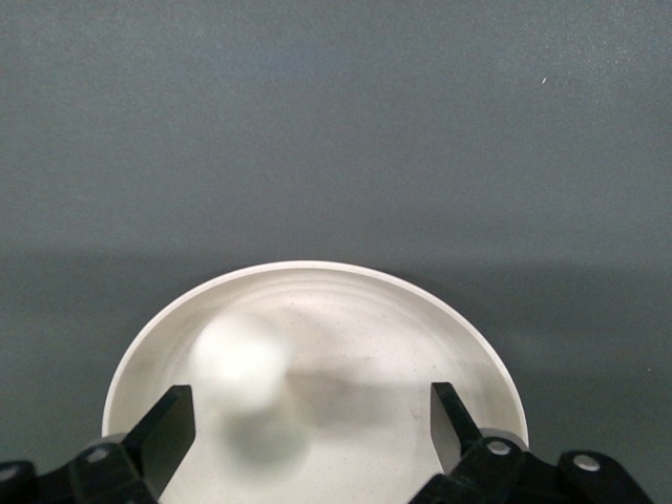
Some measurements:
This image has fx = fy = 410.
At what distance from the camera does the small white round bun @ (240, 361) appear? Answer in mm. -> 205 mm
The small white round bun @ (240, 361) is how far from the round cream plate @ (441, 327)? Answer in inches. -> 4.0 in
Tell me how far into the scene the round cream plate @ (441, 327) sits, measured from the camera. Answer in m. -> 0.186 m
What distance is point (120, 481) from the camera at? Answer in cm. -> 8.9 cm
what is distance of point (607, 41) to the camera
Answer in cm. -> 16.9 cm
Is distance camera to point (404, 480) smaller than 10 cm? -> no
